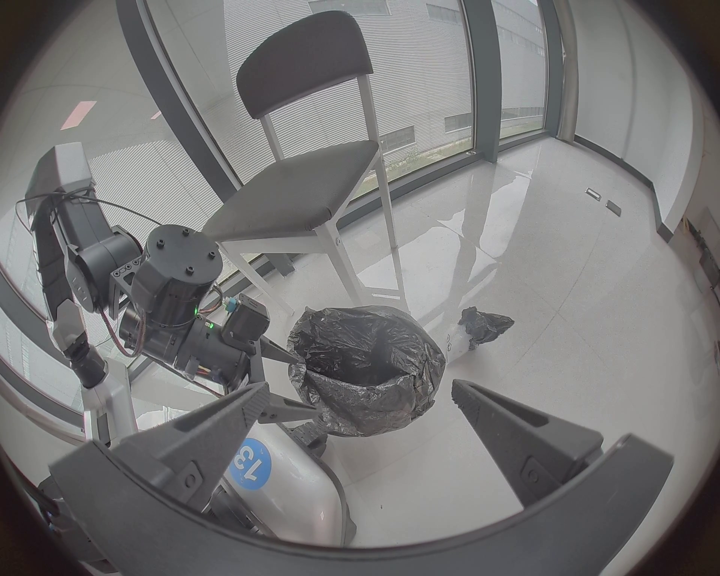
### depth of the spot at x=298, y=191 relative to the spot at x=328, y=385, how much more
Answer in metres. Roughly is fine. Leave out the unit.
0.04

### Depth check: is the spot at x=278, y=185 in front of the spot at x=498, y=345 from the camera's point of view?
yes

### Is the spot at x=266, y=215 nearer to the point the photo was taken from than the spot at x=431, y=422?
yes

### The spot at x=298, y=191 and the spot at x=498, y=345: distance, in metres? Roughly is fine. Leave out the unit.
0.63

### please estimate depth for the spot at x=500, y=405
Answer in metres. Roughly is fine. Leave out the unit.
0.06

